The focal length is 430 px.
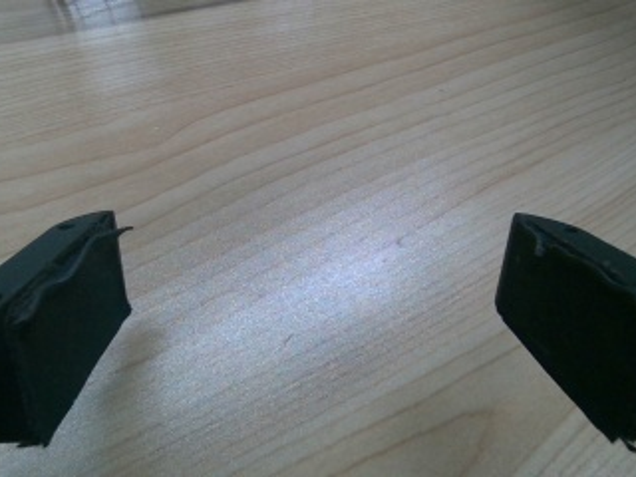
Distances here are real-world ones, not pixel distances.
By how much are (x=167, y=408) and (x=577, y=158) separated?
180 mm

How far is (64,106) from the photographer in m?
0.15

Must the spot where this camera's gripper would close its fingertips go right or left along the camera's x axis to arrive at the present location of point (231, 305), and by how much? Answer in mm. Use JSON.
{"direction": "left", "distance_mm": 26}

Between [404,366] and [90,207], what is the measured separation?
4.12 inches

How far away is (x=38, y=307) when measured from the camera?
63 mm

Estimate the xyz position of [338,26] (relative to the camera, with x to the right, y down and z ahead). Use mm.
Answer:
(9, -98, 201)

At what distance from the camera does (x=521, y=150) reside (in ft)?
0.59

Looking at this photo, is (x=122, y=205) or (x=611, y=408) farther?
(x=122, y=205)

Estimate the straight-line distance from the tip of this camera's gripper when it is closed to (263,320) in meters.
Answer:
0.03

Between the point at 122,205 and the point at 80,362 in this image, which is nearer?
the point at 80,362

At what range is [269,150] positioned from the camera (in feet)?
0.51

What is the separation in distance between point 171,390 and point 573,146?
0.595ft

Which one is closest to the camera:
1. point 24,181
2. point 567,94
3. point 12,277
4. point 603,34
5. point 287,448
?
point 12,277

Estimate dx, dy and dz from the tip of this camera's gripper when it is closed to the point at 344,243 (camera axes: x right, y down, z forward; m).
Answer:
(0.007, 0.000, 0.028)

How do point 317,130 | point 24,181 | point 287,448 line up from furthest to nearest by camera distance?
point 317,130, point 24,181, point 287,448

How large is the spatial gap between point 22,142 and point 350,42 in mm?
140

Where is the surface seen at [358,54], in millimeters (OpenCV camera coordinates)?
(18, -82, 193)

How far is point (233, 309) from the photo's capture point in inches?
4.75

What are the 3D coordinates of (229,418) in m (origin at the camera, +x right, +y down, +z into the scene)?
(-0.022, 0.045, 0.106)

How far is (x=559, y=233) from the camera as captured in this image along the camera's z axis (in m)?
0.09

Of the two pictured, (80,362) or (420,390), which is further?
(420,390)

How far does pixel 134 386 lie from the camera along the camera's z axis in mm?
105

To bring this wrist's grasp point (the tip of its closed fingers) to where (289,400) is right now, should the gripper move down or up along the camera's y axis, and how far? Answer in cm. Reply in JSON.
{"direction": "down", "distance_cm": 4.0}

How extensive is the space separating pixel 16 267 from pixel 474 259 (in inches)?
5.05

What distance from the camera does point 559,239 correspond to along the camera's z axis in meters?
0.08

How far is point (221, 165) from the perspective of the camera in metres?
0.15

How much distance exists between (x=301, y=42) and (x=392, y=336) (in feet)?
0.44
